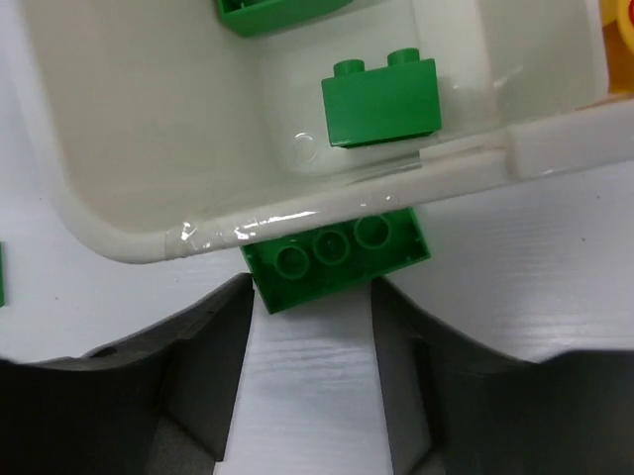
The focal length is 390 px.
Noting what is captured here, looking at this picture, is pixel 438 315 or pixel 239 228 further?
pixel 438 315

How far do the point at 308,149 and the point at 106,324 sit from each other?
4.78 inches

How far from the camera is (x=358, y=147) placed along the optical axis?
0.459 feet

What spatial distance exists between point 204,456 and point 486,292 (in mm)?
108

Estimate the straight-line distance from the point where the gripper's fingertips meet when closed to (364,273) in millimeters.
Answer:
27

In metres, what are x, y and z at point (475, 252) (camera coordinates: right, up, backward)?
(0.055, -0.007, -0.142)

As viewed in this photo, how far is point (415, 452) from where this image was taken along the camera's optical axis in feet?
0.238

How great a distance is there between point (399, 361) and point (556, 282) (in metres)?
0.086

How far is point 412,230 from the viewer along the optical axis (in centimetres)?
12.8

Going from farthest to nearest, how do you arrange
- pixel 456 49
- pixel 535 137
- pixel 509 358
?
1. pixel 456 49
2. pixel 509 358
3. pixel 535 137

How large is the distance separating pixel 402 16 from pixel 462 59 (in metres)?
0.025

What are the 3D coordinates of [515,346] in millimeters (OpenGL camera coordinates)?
(71, -42, -145)

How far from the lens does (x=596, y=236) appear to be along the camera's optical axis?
5.27 inches

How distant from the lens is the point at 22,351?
0.608ft

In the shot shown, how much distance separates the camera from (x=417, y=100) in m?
0.106

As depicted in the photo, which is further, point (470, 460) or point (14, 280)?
point (14, 280)

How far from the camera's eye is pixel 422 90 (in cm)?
10.6

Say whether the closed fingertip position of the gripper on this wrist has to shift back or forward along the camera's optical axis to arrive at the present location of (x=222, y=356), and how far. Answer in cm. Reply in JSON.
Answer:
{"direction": "back", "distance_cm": 4.6}

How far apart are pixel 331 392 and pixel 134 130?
128 millimetres

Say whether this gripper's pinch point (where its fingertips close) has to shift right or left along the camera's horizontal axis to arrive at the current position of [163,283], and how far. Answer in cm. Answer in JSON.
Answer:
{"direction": "left", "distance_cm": 6.3}

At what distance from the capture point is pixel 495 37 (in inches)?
4.86

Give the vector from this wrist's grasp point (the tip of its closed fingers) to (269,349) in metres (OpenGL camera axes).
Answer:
(-0.018, -0.029, -0.013)

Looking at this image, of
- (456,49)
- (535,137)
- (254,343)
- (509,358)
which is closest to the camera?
(535,137)

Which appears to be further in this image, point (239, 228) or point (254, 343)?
point (254, 343)

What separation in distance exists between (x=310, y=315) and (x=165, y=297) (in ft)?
0.209

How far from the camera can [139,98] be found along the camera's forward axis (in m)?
0.079

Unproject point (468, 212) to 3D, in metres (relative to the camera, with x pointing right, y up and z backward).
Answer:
(0.051, 0.008, -0.140)
